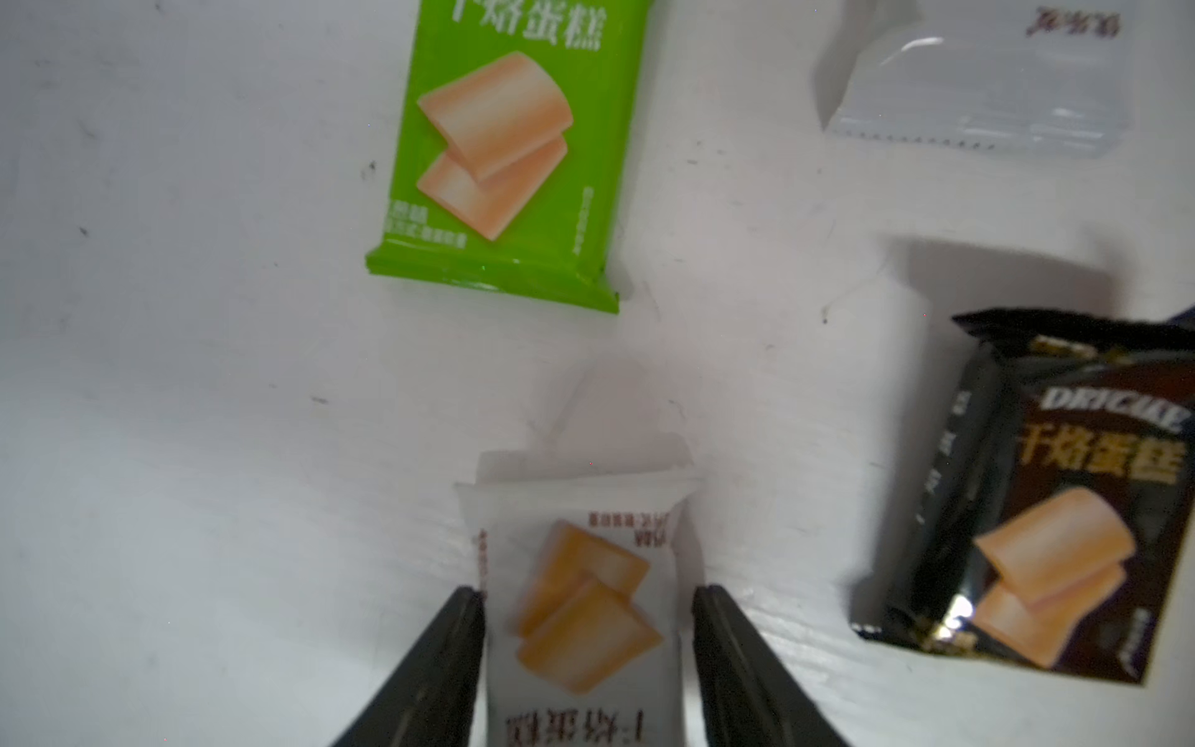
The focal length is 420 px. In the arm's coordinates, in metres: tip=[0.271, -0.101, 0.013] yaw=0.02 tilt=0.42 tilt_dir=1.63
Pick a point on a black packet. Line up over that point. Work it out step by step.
Black packet: at (1039, 561)
Going straight down, the gripper lands at: (591, 603)
Gap right in the image ≈ 0.083 m
Gap up in the image ≈ 0.017 m
Image right, in the arm's axes = (cos(yaw), sin(yaw)) = (cos(0.02), sin(0.02)) = (1.000, 0.020)
Image up, in the arm's axes = (-sin(yaw), cos(yaw)) = (-0.020, 1.000)
Move = gap right × image right + gap up × image up = 0.083 × (1.000, 0.020) + 0.017 × (-0.020, 1.000) = (0.083, 0.019) m
New position = tip + move = (0.271, -0.101) + (0.083, 0.019) = (0.354, -0.082) m
Length of the move = √(0.083² + 0.019²) = 0.085 m
Lined up already (within 0.02 m)? 0.085 ≥ 0.02, so no
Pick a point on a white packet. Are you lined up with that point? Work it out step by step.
White packet: at (579, 574)
Going straight down, the gripper lands at: (591, 603)
Gap right in the image ≈ -0.003 m
Gap up in the image ≈ 0.013 m
Image right, in the arm's axes = (cos(yaw), sin(yaw)) = (cos(0.02), sin(0.02)) = (1.000, 0.020)
Image up, in the arm's axes = (-sin(yaw), cos(yaw)) = (-0.020, 1.000)
Move = gap right × image right + gap up × image up = -0.003 × (1.000, 0.020) + 0.013 × (-0.020, 1.000) = (-0.003, 0.013) m
New position = tip + move = (0.271, -0.101) + (-0.003, 0.013) = (0.268, -0.088) m
Length of the move = √((-0.003)² + 0.013²) = 0.013 m
Lined up (within 0.02 m)? 0.013 < 0.02, so yes
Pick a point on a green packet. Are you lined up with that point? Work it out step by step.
Green packet: at (524, 71)
Going straight down, the gripper lands at: (591, 603)
Gap right in the image ≈ -0.013 m
Gap up in the image ≈ 0.104 m
Image right, in the arm's axes = (cos(yaw), sin(yaw)) = (cos(0.02), sin(0.02)) = (1.000, 0.020)
Image up, in the arm's axes = (-sin(yaw), cos(yaw)) = (-0.020, 1.000)
Move = gap right × image right + gap up × image up = -0.013 × (1.000, 0.020) + 0.104 × (-0.020, 1.000) = (-0.015, 0.104) m
New position = tip + move = (0.271, -0.101) + (-0.015, 0.104) = (0.256, 0.003) m
Length of the move = √((-0.015)² + 0.104²) = 0.105 m
Lined up (within 0.02 m)? 0.105 ≥ 0.02, so no
